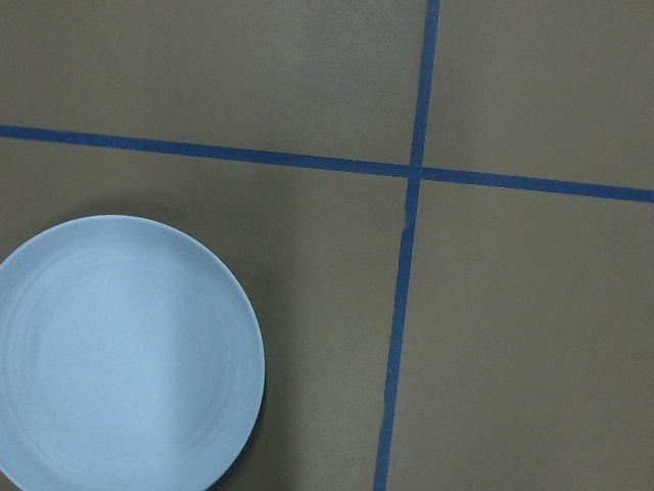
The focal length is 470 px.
Camera distance of the spot at column 515, row 411? Measure in cm. Leave out the unit.
Answer: 37.4
How far off is the blue plate seen at column 122, row 353 from whoever took this picture? Measure in cm. Leave out the unit.
Answer: 37.4
For this image, determine the depth of the spot at column 405, row 289. Measure in cm. Leave out the unit.
Answer: 37.4
So how far away from us is the spot at column 174, row 74 in this picture? Measure in cm. Leave out the unit.
Answer: 37.7
Between the blue plate seen at column 122, row 353 and the spot at column 515, row 411, how far is it? Measure in cm. Leave out the unit.
Answer: 31.5
Is the camera more than 20 cm away from the spot at column 458, row 360?
Answer: yes
Need depth of the spot at column 520, row 39 from the camera. Measure in cm. Leave out the unit.
Answer: 37.3
Depth estimate for the spot at column 149, row 45, please. Measure in cm. Leave out the unit.
Answer: 37.7
